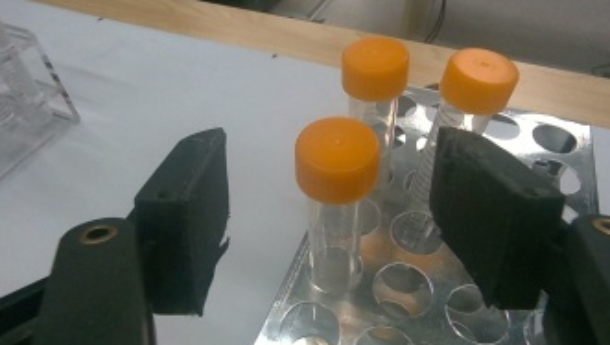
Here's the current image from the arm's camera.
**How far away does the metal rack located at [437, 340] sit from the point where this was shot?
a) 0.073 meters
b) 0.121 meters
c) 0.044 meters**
b

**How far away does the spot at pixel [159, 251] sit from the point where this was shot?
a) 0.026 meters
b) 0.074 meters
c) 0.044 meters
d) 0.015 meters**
b

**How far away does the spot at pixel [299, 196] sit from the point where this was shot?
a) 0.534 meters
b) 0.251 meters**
b

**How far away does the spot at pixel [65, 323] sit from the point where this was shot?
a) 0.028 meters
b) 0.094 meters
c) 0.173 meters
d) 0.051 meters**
d

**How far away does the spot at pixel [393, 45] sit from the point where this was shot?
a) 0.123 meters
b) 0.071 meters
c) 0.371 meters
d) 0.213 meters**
a

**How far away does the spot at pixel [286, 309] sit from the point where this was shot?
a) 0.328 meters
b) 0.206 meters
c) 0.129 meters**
c

